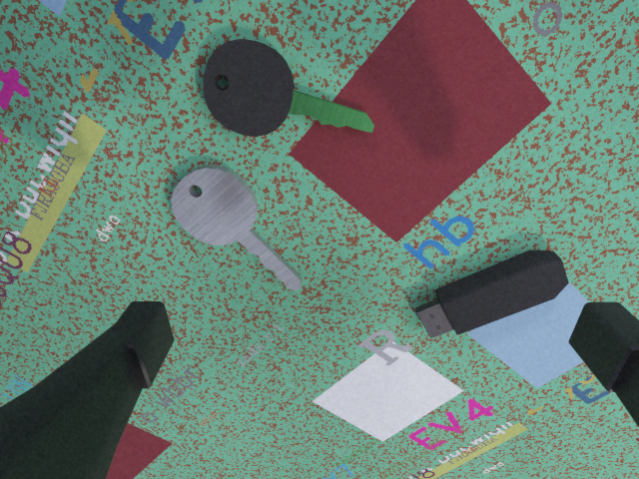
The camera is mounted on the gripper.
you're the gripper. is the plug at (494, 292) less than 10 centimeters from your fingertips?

yes

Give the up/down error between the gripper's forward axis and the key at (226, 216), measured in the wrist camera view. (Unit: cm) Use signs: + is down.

-1.0

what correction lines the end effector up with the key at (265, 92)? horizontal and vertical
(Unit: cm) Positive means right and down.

(-2.7, -4.6)

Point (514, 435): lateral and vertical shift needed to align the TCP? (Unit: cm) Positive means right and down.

(+8.0, +10.6)

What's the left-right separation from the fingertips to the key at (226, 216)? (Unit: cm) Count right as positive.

-4.2

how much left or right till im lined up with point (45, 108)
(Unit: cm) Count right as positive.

-9.0

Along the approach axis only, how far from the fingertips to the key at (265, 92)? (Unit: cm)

3.7

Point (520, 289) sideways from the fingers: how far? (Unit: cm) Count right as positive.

+5.4

